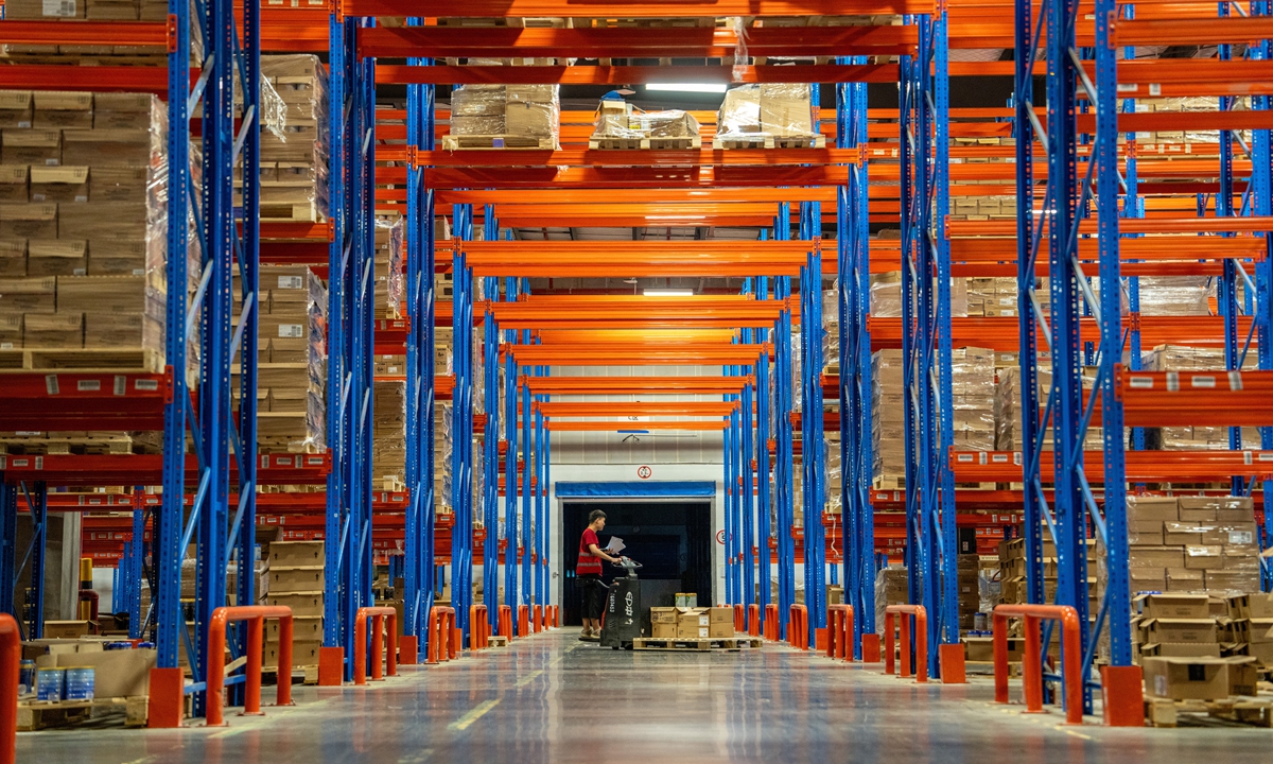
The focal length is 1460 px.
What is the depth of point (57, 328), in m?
7.703
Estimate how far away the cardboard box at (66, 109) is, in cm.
796.5
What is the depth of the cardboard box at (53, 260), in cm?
779.7
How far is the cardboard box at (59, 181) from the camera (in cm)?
782.8
